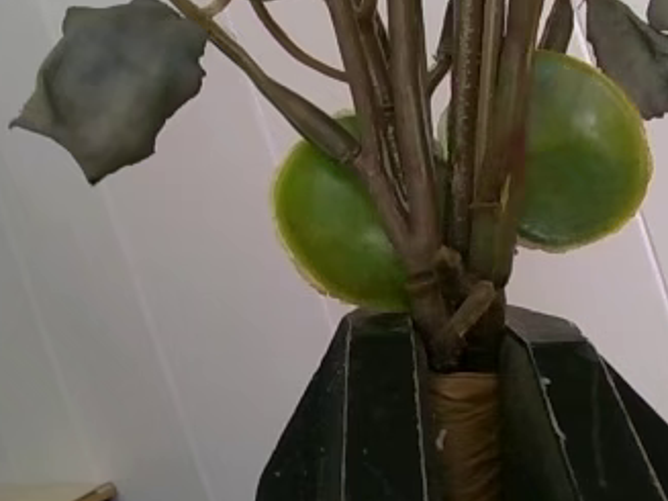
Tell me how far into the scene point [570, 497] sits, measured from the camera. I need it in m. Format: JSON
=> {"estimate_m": 0.063}
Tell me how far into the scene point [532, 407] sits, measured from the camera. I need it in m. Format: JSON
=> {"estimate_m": 0.075}
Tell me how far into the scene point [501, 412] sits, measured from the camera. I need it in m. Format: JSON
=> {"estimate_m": 0.087}
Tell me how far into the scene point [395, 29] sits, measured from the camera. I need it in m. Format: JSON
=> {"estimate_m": 0.091}
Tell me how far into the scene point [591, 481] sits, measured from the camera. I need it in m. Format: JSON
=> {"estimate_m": 0.063}
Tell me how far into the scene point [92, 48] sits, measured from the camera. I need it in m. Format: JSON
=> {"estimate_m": 0.104}
